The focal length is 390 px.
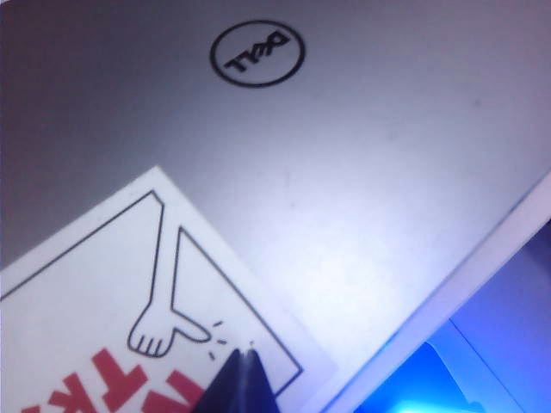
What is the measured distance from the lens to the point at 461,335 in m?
0.954

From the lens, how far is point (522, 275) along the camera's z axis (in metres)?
1.016

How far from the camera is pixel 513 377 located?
0.952 m

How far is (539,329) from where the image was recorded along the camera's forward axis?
3.253 feet

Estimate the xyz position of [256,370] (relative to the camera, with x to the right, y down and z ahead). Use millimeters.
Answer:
(-6, 36, 87)

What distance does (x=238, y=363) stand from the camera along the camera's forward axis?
3.56 inches

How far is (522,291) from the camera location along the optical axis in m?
1.006

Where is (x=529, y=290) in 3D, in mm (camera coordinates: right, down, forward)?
(635, 213, 1010)

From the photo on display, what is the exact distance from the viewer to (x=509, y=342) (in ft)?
3.176

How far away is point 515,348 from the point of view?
968 mm

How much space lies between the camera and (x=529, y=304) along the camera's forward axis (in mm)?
1001
